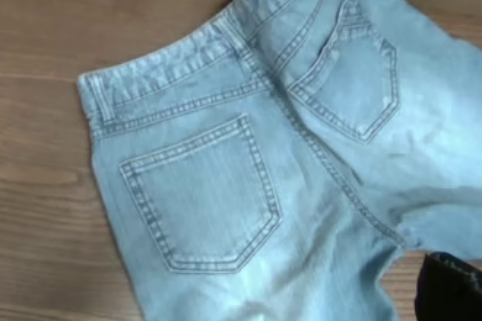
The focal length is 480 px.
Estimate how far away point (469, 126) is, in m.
0.521
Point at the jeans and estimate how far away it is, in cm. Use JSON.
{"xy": [322, 142], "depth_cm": 48.3}
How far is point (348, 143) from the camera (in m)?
0.489
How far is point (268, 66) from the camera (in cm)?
47.3
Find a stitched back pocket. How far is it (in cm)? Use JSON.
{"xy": [199, 183], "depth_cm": 46.8}
